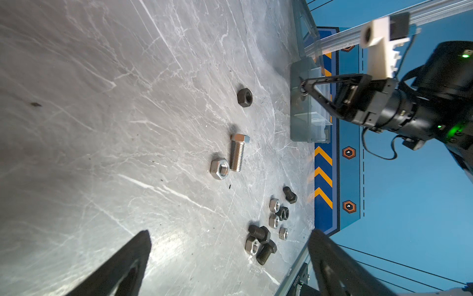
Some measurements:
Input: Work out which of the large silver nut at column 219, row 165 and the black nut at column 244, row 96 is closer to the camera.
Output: the large silver nut
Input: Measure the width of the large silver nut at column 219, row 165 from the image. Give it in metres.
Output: about 0.025 m
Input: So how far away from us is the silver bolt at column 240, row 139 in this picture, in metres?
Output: about 0.230 m
